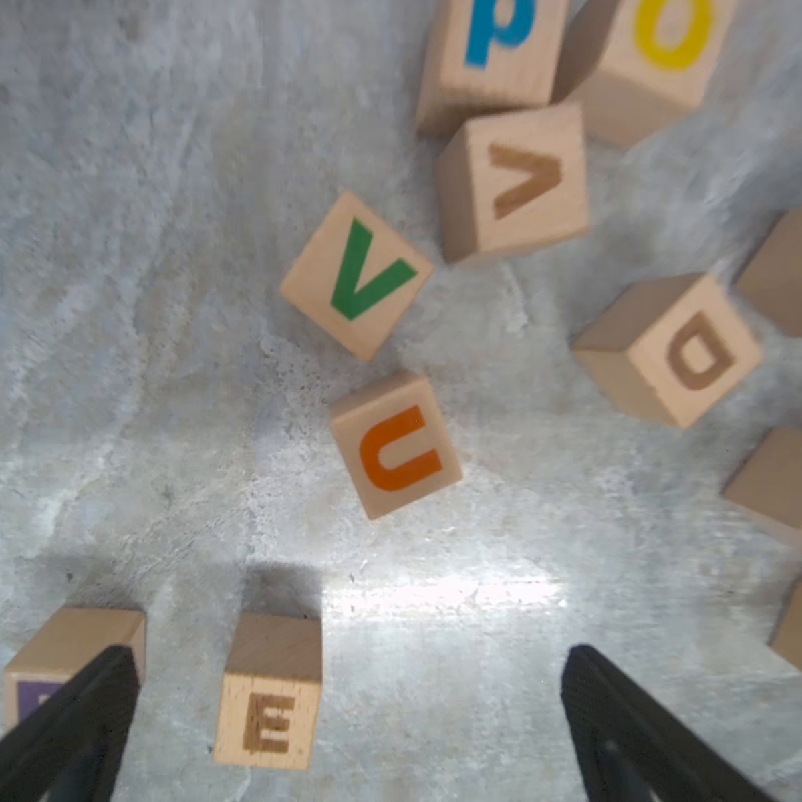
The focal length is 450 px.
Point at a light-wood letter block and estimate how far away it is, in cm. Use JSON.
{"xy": [390, 432], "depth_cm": 12.2}
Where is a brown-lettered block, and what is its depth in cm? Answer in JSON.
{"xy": [270, 703], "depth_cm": 13.4}
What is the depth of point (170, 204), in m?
0.137
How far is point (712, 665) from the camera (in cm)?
17.6
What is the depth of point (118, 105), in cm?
13.2
